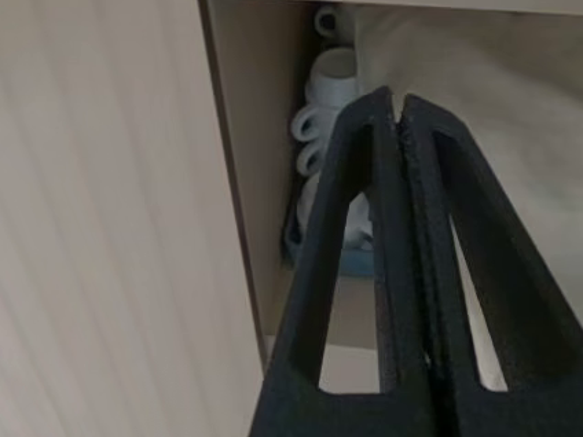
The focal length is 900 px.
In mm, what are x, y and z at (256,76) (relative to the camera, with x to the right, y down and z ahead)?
(-27, -115, 715)

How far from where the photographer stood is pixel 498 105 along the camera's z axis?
78.2 centimetres

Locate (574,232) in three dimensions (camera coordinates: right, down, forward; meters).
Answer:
(0.248, 0.011, 0.784)

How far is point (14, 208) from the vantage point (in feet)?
2.48

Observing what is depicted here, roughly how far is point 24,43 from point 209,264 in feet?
0.81

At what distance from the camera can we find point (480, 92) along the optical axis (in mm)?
786

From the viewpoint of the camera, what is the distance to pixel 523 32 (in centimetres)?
79.5

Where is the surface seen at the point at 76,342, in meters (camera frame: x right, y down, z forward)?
(-0.210, 0.120, 0.898)

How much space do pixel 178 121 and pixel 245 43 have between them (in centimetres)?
8.4

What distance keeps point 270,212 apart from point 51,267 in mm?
201

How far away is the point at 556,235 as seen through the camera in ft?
2.59

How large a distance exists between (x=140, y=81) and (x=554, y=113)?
366mm

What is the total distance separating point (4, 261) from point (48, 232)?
7.3cm

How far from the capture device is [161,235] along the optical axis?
0.75m

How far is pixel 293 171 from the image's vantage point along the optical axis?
902mm

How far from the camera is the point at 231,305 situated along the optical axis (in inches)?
31.62

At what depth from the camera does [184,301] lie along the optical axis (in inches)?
31.85
